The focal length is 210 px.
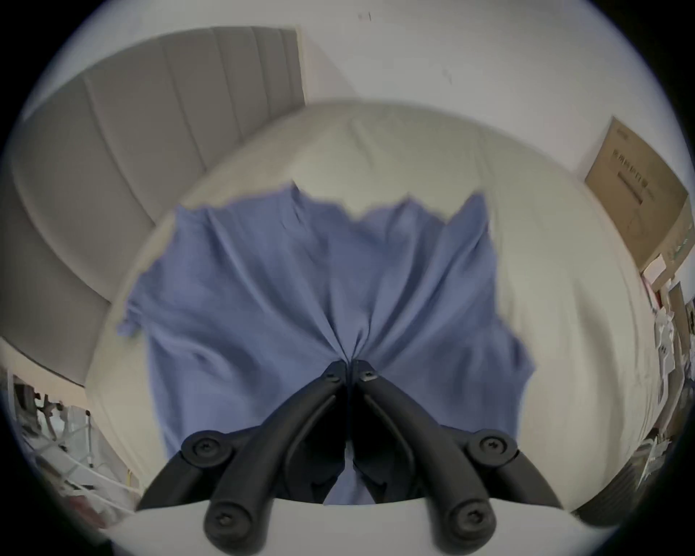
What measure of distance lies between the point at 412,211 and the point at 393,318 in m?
0.139

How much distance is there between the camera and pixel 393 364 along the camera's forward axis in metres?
0.142

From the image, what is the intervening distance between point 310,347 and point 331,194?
0.201 metres

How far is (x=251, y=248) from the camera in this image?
0.200 meters

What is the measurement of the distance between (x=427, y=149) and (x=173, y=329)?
50.6 centimetres

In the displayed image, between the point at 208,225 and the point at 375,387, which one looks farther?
the point at 208,225

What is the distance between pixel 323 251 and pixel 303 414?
15.6cm

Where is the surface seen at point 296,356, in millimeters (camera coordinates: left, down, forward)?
(39, 59, 147)

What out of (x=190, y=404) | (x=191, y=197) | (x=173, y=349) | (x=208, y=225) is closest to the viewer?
(x=190, y=404)

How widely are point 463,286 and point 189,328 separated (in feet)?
0.854

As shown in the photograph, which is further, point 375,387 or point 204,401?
point 204,401

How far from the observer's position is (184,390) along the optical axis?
0.127 meters

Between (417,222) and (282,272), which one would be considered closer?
(282,272)

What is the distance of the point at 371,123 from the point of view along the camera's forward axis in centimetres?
43.7

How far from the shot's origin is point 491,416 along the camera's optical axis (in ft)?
0.392

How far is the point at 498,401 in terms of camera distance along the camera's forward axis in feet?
0.410

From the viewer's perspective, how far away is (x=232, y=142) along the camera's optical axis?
0.390 metres

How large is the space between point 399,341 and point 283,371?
92 mm

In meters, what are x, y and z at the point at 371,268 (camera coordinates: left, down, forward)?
(-0.022, -0.010, 0.189)

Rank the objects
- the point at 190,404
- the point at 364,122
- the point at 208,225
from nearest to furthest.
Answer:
the point at 190,404, the point at 208,225, the point at 364,122

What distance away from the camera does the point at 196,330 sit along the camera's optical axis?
153 mm

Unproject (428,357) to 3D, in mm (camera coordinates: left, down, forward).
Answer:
(-64, 63, 149)

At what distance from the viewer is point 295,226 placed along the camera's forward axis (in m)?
0.211
